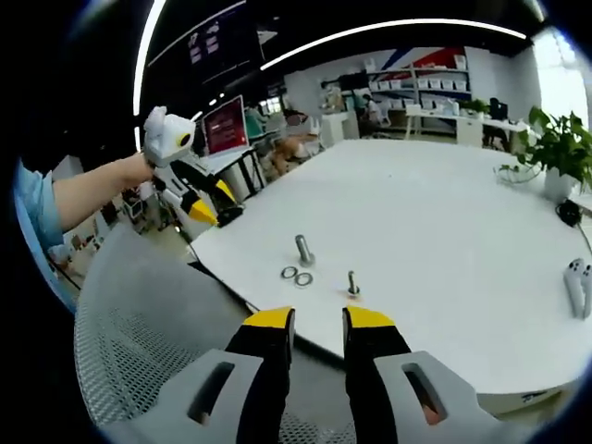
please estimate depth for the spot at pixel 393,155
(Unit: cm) Roughly 82.7 centimeters from the viewpoint.
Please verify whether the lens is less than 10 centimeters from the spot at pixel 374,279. No
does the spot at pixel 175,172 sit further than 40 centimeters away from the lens No
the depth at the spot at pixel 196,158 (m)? Approximately 0.294 meters.
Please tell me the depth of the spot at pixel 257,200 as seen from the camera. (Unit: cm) Maybe 74.0 centimeters.
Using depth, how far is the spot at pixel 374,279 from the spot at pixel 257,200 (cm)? Estimated: 55.5 centimeters.
